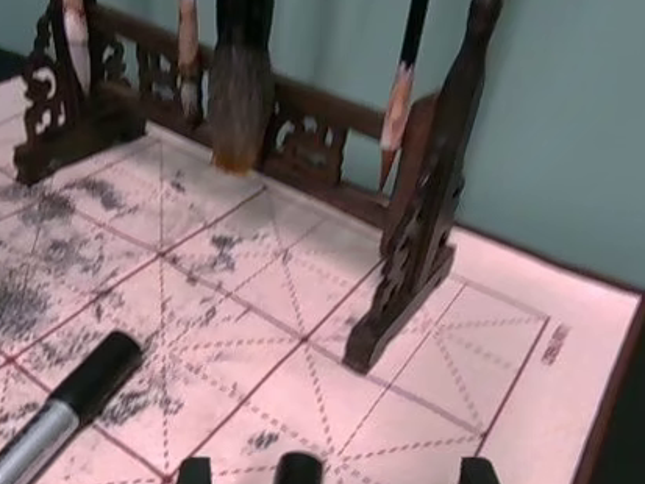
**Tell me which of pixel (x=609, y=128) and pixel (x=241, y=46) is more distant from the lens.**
pixel (x=609, y=128)

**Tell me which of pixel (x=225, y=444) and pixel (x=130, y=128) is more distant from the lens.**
pixel (x=130, y=128)

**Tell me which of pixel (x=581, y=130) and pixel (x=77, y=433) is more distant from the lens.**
pixel (x=581, y=130)

